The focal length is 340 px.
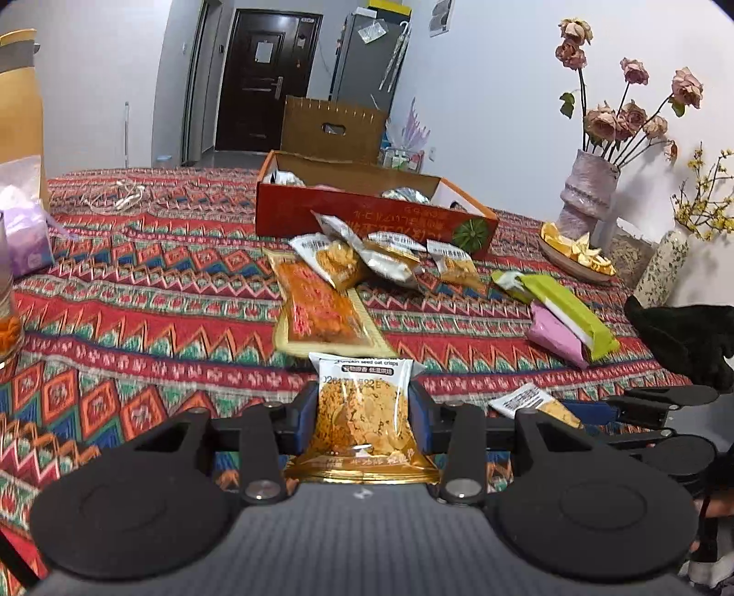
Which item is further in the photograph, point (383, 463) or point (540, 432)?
point (383, 463)

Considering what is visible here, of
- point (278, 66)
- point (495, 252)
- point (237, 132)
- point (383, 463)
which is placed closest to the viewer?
point (383, 463)

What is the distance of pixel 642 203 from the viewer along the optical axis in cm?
60.1

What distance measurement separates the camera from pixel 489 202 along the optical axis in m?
1.305

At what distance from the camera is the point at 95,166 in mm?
1979

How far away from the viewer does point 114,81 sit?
1.645 metres

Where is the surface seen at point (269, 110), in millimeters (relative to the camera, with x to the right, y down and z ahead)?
(-1269, -2575, 3891)

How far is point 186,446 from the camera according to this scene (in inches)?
2.72

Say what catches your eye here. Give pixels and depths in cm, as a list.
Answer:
- red cardboard box (367,215): 40.0 cm
- orange flat snack pack (316,307): 27.0 cm
- oat crisp packet (360,412): 13.0 cm

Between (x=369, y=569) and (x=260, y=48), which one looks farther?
(x=260, y=48)

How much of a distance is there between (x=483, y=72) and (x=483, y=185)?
0.605 m

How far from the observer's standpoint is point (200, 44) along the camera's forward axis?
2437 millimetres

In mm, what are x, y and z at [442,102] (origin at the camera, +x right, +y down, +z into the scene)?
(450, -1189, 1730)

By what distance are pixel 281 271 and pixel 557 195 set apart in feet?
3.206

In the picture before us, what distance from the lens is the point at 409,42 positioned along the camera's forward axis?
7.438 ft

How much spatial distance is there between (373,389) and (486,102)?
1607 mm

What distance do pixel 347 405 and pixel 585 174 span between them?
79.3 cm

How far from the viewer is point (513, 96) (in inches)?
43.59
